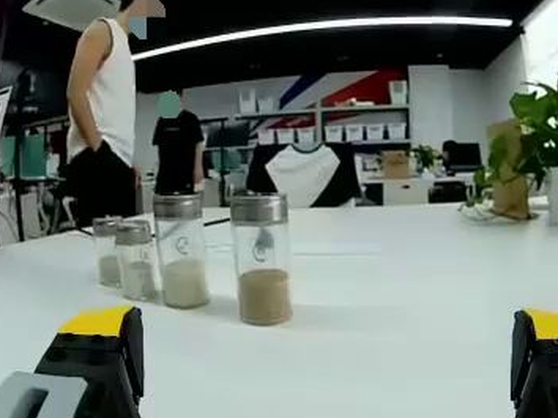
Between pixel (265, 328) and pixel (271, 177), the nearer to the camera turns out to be pixel (265, 328).
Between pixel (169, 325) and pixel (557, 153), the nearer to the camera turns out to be pixel (169, 325).
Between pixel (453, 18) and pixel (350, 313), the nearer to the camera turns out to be pixel (350, 313).
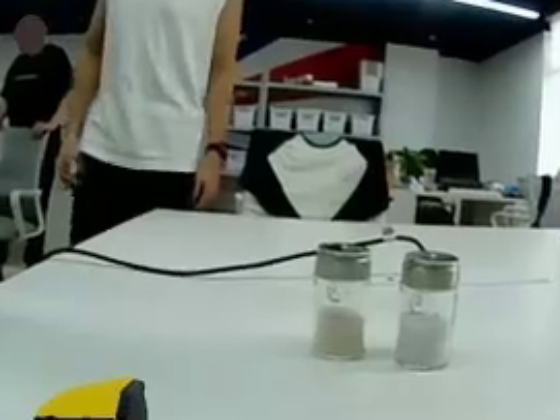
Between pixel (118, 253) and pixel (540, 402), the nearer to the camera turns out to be pixel (540, 402).
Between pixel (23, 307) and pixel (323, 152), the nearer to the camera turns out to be pixel (23, 307).
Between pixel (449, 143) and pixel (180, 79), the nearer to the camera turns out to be pixel (180, 79).
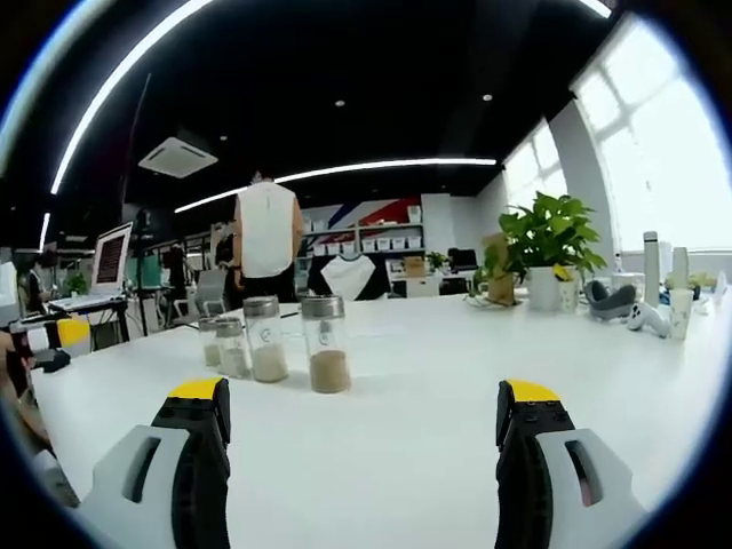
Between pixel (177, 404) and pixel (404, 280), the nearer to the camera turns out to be pixel (177, 404).
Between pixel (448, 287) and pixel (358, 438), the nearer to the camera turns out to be pixel (358, 438).
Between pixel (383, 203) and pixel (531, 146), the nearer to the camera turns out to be pixel (531, 146).
